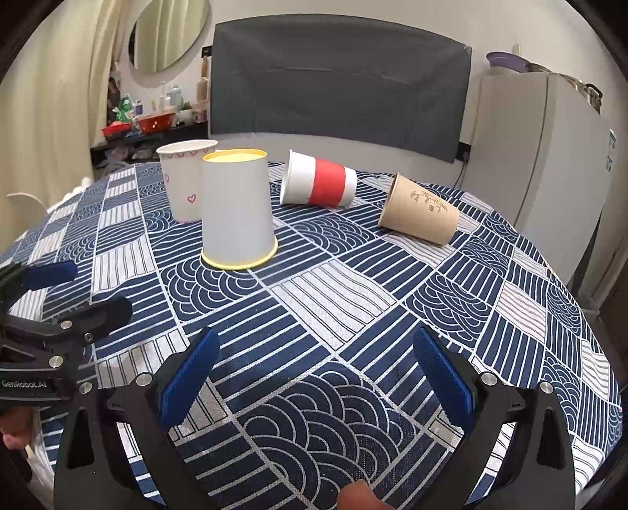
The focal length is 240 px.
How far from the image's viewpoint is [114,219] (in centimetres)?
25.7

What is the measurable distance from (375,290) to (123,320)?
0.182 meters

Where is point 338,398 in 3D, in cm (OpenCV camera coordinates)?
(1.4, 7.6, 11.8)

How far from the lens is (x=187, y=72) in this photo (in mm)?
790

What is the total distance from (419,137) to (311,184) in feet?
2.853

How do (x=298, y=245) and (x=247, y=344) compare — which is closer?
(x=247, y=344)

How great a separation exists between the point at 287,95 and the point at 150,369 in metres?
1.065

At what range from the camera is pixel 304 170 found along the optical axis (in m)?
0.271

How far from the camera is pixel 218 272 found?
194 millimetres

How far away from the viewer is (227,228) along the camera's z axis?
0.596 ft

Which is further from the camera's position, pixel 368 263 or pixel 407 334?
pixel 368 263

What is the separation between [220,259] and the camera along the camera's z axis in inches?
7.67

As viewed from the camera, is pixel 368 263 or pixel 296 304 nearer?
pixel 296 304

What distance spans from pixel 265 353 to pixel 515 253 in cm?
37.5

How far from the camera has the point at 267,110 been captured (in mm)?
896

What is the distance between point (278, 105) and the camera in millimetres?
877

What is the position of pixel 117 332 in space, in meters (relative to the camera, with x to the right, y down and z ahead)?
(-0.143, 0.052, 0.127)

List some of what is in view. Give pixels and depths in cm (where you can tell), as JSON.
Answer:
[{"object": "brown cup", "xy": [418, 216], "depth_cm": 24.1}, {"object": "white fridge", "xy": [549, 165]}, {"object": "red-banded cup", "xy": [320, 184], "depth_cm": 28.2}]
